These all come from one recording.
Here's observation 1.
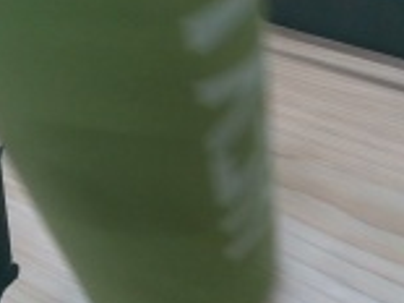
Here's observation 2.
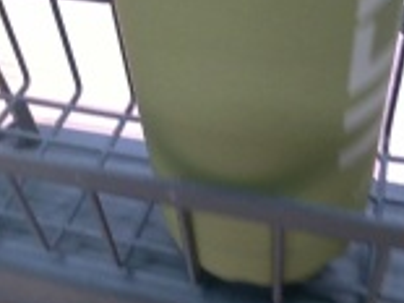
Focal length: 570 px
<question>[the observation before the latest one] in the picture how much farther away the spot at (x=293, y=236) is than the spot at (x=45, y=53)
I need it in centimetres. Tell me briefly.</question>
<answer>Around 12.2 cm, I think.</answer>
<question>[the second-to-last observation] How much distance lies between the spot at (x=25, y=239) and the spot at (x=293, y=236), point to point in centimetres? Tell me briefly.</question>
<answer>My estimate is 11.2 cm.</answer>
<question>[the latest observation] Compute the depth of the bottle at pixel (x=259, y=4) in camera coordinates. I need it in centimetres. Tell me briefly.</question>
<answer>Around 10.7 cm.</answer>
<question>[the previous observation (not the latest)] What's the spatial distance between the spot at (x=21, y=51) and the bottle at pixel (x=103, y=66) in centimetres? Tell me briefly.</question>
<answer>Somewhere around 1.4 cm.</answer>
